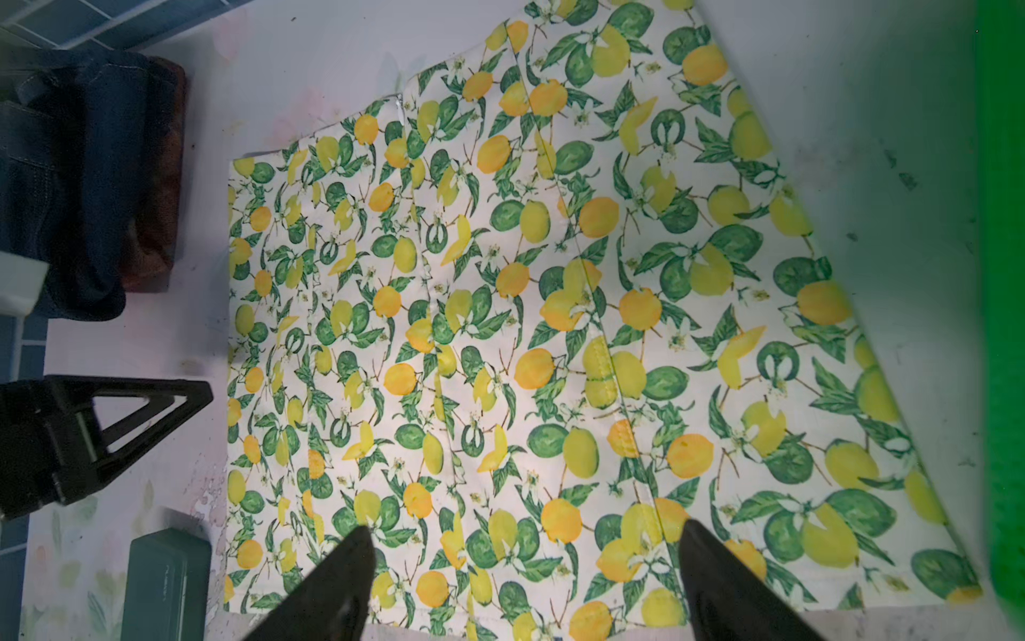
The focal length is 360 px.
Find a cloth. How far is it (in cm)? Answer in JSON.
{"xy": [553, 352], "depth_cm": 22.7}
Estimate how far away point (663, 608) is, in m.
0.197
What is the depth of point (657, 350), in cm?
20.7
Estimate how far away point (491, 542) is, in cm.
23.3
